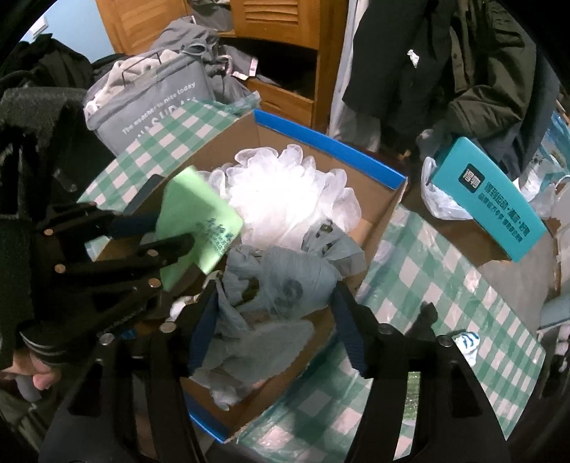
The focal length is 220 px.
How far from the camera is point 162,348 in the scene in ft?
0.19

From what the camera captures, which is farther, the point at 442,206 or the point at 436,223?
the point at 436,223

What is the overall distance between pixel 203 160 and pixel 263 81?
2.528ft

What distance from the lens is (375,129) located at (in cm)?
66.7

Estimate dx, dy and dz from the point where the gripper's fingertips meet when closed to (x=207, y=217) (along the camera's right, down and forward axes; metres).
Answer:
(-0.054, -0.047, 0.037)

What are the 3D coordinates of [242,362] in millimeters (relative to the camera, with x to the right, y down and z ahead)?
(-19, 75, 108)

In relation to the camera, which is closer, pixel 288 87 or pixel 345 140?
pixel 345 140

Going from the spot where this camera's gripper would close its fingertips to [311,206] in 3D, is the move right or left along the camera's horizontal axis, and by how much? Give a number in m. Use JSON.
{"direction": "right", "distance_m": 0.030}

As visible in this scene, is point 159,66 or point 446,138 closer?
point 446,138

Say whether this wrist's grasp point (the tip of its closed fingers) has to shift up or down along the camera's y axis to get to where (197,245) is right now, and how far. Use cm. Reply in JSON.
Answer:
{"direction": "up", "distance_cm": 2.4}

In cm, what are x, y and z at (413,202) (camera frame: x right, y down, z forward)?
(39.5, -8.1, 53.7)

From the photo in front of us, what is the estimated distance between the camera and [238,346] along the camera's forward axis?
106 mm

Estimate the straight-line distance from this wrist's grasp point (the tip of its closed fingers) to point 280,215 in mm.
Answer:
78

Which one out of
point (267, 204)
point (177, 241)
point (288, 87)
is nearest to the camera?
point (177, 241)

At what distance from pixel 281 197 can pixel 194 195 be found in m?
0.07

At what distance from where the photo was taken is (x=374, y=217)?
0.917 ft

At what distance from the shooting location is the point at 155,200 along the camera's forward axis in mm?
226

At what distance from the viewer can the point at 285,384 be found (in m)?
0.13

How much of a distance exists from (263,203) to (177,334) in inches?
5.45

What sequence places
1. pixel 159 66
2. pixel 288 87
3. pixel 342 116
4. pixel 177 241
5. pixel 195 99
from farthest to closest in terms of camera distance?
pixel 288 87
pixel 342 116
pixel 195 99
pixel 159 66
pixel 177 241

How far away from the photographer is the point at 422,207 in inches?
19.30

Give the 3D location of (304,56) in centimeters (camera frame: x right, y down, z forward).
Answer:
(12.0, -73.2, 70.9)

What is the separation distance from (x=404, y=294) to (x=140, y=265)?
293 millimetres

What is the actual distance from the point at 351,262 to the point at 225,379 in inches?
4.40

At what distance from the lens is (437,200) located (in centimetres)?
38.6

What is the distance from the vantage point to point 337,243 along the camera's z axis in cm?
14.4

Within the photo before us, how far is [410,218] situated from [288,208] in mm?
211
